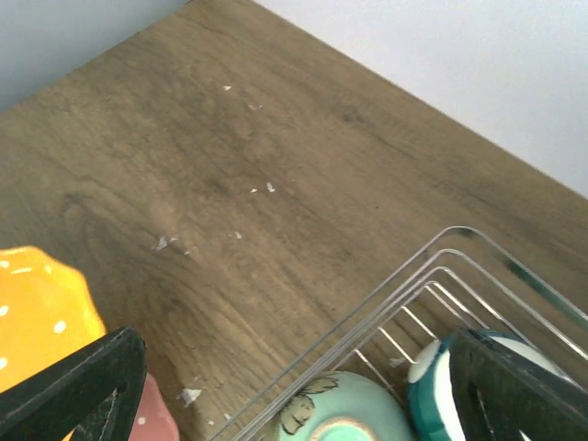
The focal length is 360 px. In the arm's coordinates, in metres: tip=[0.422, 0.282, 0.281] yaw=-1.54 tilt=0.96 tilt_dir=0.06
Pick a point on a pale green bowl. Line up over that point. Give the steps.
Pale green bowl: at (342, 406)
Where the gripper would land: (308, 397)
Offset right in the picture: about 0.023 m
Offset up in the picture: about -0.007 m
Picture right, in the arm's axes = (cos(yaw), sin(yaw)) = (cos(-1.54), sin(-1.54)) = (0.031, -1.000)
Picture up, in the arm's axes = (-sin(yaw), cos(yaw)) = (1.000, 0.031)
Move = offset right * picture right + offset up * picture up = 0.023 * (0.031, -1.000) + (-0.007) * (1.000, 0.031) = (-0.006, -0.023) m
Target = tip + move = (0.422, 0.282) + (-0.006, -0.023) = (0.416, 0.259) m
Length of the move = sqrt((-0.006)^2 + (-0.023)^2) = 0.024 m
Lined up before moving (within 0.02 m)? 0.024 >= 0.02, so no
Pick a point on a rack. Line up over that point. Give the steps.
Rack: at (462, 279)
Where the gripper would land: (308, 397)
Offset right in the picture: about 0.159 m
Offset up in the picture: about 0.112 m
Picture right, in the arm's axes = (cos(yaw), sin(yaw)) = (cos(-1.54), sin(-1.54)) = (0.031, -1.000)
Picture up, in the arm's axes = (-sin(yaw), cos(yaw)) = (1.000, 0.031)
Move = offset right * picture right + offset up * picture up = 0.159 * (0.031, -1.000) + 0.112 * (1.000, 0.031) = (0.117, -0.156) m
Target = tip + move = (0.422, 0.282) + (0.117, -0.156) = (0.539, 0.126) m
Length of the move = sqrt(0.117^2 + (-0.156)^2) = 0.195 m
Lined up before moving (within 0.02 m)? 0.195 >= 0.02, so no
